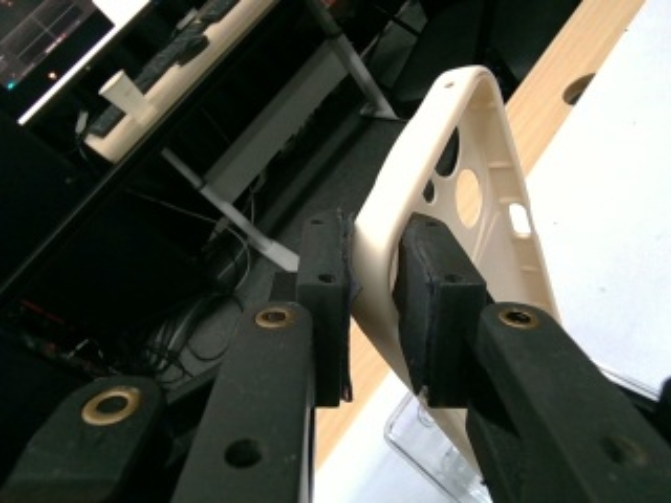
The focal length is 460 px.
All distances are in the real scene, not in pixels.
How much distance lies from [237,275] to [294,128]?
0.62 meters

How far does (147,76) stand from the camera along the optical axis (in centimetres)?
125.2

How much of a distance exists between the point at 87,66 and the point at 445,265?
4.889 ft

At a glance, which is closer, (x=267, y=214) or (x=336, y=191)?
(x=336, y=191)

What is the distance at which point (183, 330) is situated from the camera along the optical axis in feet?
5.95

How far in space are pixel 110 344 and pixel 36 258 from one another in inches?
41.66

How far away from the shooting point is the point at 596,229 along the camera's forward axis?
0.35 meters

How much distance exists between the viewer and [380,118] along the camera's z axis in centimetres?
191.4

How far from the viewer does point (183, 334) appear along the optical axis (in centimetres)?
180.0

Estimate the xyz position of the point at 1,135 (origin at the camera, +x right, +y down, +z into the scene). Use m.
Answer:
(-0.881, -0.307, 1.205)

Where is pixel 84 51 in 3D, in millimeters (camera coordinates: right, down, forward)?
(-698, -559, 1273)

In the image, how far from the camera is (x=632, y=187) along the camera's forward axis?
1.147 feet

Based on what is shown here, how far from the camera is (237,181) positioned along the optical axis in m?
1.67

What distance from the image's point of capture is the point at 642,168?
353 millimetres

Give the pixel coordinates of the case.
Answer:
(449, 198)

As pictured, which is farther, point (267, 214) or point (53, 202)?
point (267, 214)

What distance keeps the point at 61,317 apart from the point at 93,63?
3.052 feet

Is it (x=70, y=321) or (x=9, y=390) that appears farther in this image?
(x=70, y=321)
